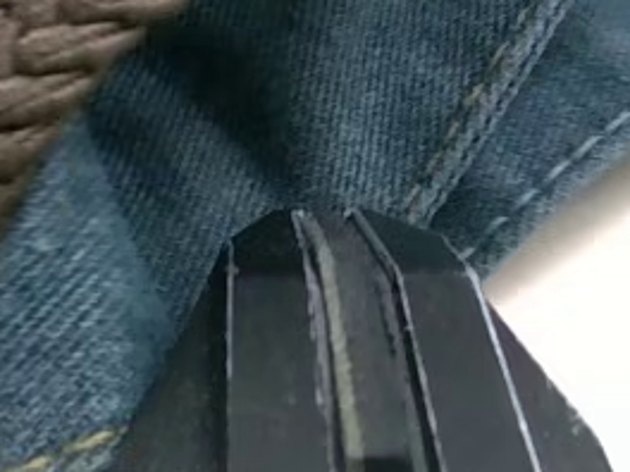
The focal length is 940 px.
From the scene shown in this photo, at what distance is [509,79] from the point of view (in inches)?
4.03

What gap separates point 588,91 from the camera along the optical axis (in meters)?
0.11

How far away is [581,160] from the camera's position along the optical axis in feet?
0.34

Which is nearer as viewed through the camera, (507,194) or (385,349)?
(385,349)

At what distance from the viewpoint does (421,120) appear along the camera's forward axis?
0.334 feet

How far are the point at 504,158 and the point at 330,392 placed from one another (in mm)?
50

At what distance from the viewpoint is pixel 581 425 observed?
6.5 centimetres

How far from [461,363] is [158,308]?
0.03 m

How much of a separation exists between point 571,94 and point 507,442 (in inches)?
2.26

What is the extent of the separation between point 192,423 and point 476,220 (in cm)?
5.0

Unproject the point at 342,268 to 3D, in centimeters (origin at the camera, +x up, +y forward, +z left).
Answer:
(-0.2, 7.2, -0.2)

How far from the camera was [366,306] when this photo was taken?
70mm

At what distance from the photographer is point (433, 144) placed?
0.332ft

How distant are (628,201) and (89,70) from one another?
75 millimetres

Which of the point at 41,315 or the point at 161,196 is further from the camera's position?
the point at 161,196

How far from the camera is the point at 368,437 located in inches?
2.42

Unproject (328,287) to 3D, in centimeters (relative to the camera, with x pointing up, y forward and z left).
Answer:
(-0.4, 7.0, -0.1)

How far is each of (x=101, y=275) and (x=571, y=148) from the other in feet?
0.18

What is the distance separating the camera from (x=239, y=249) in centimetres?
7.3

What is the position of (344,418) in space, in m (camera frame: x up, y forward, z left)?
(-0.012, 0.062, -0.002)
